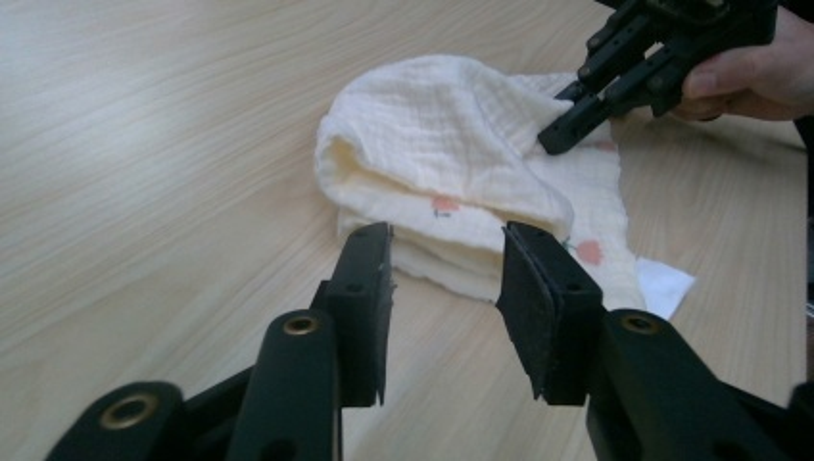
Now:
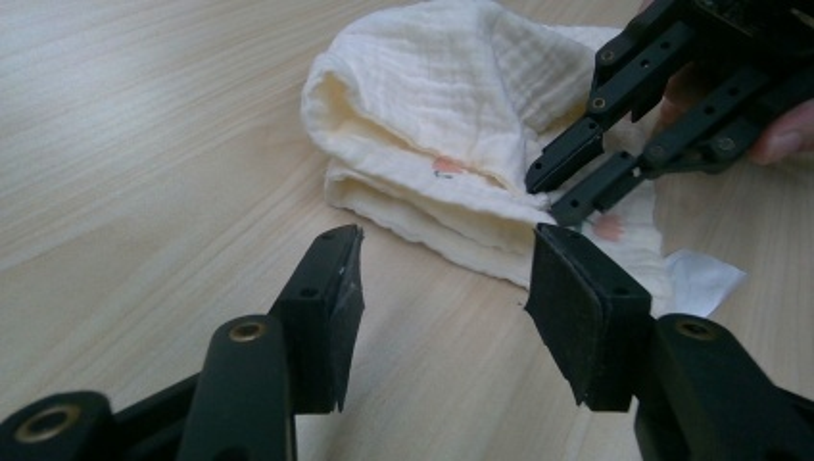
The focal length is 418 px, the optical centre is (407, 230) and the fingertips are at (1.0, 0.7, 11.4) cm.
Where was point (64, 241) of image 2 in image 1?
[117, 287]
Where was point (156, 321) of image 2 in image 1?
[197, 359]
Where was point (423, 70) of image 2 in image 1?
[415, 120]
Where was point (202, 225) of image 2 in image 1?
[234, 272]
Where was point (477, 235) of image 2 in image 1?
[474, 266]
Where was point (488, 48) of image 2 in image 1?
[470, 96]
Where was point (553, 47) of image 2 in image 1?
[524, 97]
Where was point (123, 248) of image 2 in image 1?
[167, 294]
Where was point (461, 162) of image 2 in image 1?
[457, 197]
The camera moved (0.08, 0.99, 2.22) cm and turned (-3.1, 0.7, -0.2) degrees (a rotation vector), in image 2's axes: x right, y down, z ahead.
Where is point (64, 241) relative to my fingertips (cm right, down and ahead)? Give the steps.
Same point in image 1: (117, 287)
Lens distortion: small
With the camera's turn undone = (117, 287) rotated by (3.1, -0.7, 0.2) degrees = (111, 263)
Disparity in x = 111 - 64 = 47 px
Pixels from centre = 111 - 407 = -296 px
Depth = (focal length × move right - pixels from centre × move ahead) / disparity = (418 × 0.08 - (-296) × 2.22) / 47 = (33.44 - (-657.12)) / 47 = 690.56 / 47 = 14.7 cm
Right of the camera = (x - centre x) × depth / focal length = (64 - 407) × 14.7 / 418 = -12.1 cm
Down from the camera = (y - centre y) × depth / focal length = (241 - 230) × 14.7 / 418 = 0.4 cm
Offset = (right, down, depth) - fingertips = (-12.1, 0.4, 14.7) - (1.0, 0.7, 11.4) = (-13.1, -0.3, 3.3) cm
Between the fingers? no
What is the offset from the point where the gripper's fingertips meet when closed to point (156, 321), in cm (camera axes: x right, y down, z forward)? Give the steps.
Same point in image 1: (197, 359)
Lens distortion: small
With the camera's turn undone = (197, 359) rotated by (3.1, -0.7, 0.2) degrees = (193, 335)
Disparity in x = 193 - 156 = 37 px
Pixels from centre = 193 - 407 = -214 px
Depth = (focal length × move right - pixels from centre × move ahead) / disparity = (418 × 0.08 - (-214) × 2.22) / 37 = (33.44 - (-475.08)) / 37 = 508.52 / 37 = 13.7 cm
Right of the camera = (x - centre x) × depth / focal length = (156 - 407) × 13.7 / 418 = -8.2 cm
Down from the camera = (y - centre y) × depth / focal length = (321 - 230) × 13.7 / 418 = 3.0 cm
Offset = (right, down, depth) - fingertips = (-8.2, 3.0, 13.7) - (1.0, 0.7, 11.4) = (-9.2, 2.3, 2.3) cm
Between the fingers? no
